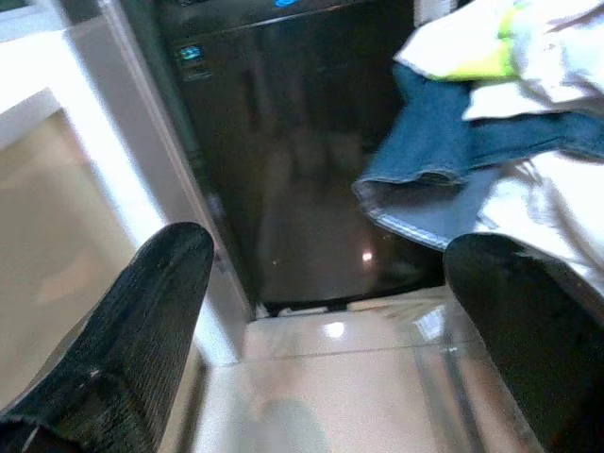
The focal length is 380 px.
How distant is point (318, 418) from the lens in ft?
2.661

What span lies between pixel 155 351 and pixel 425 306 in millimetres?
927

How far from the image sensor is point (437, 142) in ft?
1.031

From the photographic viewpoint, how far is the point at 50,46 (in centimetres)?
50.7

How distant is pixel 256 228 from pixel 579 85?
27.28 inches

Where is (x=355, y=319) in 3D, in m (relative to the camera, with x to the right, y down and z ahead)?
(0.129, 0.235, 0.938)

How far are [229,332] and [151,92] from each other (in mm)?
541

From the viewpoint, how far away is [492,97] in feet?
0.971

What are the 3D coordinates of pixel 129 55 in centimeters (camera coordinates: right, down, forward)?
(-28.3, -27.6, 62.2)

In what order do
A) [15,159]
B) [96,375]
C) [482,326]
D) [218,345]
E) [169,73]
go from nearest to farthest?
[96,375]
[482,326]
[15,159]
[169,73]
[218,345]

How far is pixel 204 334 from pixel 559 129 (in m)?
0.787

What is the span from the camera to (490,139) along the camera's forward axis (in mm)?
310

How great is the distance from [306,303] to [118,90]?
2.104 ft

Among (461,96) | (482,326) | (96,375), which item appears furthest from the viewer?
(461,96)

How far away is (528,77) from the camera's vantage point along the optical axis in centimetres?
26.8

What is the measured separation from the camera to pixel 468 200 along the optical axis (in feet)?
1.145

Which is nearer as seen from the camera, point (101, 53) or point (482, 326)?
point (482, 326)

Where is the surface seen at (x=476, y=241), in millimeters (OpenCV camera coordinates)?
(43, 4, 95)

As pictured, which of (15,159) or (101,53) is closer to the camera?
(15,159)

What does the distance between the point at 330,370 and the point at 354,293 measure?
0.643 feet

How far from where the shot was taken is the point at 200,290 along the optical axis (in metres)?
0.093

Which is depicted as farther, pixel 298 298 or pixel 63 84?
pixel 298 298

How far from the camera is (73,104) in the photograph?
0.547 m
